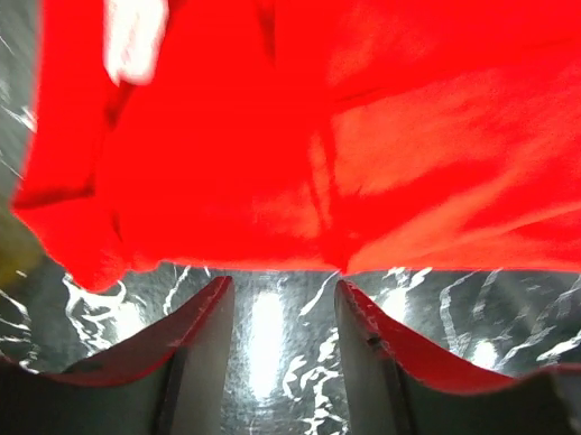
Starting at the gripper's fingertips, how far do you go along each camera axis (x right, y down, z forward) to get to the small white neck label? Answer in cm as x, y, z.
[-4.4, -8.7, -2.2]
